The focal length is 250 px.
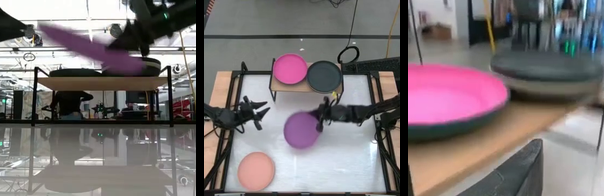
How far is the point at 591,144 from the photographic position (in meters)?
0.555

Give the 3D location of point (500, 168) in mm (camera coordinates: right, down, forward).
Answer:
(-1, 21, 77)

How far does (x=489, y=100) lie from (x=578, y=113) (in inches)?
17.02

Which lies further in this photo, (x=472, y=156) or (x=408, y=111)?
(x=408, y=111)

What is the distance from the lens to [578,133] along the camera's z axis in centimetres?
60.7

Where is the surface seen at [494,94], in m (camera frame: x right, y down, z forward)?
(-0.014, -0.005, 0.358)

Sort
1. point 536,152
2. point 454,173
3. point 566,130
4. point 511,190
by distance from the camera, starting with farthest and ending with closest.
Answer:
point 566,130 → point 454,173 → point 536,152 → point 511,190

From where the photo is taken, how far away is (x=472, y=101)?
1.217ft

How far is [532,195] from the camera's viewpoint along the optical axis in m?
0.080

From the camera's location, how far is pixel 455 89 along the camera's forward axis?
395 mm

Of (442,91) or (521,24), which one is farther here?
(521,24)

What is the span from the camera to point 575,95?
0.363 m

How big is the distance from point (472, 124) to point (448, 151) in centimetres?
3.7

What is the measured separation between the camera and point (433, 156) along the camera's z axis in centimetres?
25.7

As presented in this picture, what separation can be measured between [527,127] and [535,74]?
0.259 ft

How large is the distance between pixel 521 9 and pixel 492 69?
13.282 ft

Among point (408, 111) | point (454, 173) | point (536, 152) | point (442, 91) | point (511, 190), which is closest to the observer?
point (511, 190)

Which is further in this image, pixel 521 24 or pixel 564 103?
pixel 521 24

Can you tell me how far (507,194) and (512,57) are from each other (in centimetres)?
40.8

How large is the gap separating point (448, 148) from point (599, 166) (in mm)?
326

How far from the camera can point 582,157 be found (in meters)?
0.505

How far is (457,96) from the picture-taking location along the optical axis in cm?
38.2

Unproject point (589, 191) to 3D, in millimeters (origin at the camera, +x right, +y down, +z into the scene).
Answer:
(142, 161, 407)
